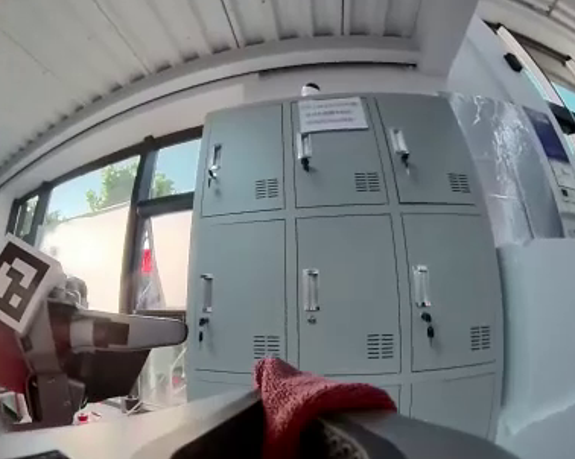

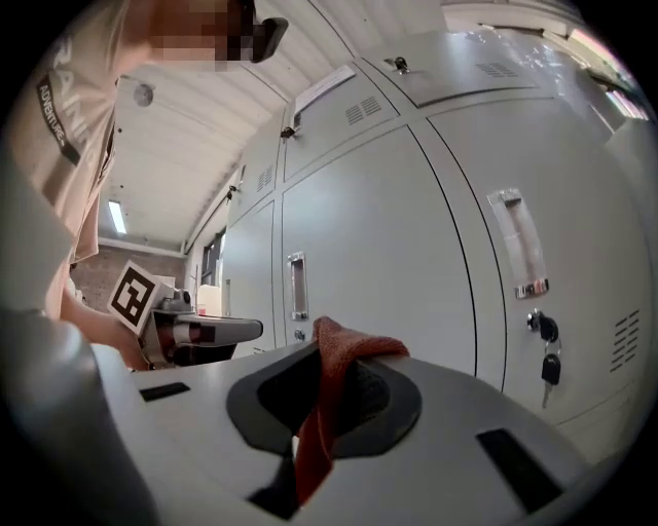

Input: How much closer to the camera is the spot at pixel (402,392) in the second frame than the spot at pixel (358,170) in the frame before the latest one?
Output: 24.9 inches
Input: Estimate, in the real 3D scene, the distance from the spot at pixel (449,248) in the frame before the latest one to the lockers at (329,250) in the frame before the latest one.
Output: About 13.4 inches
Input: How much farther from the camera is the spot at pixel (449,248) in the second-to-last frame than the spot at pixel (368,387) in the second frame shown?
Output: 20.0 inches
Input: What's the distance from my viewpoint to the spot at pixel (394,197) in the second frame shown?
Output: About 6.9 inches
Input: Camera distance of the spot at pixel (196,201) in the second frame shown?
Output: About 81.4 inches
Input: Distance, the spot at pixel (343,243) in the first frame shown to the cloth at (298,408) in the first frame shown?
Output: About 22.0 inches
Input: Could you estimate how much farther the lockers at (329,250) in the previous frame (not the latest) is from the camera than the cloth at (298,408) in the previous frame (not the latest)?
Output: About 21.2 inches
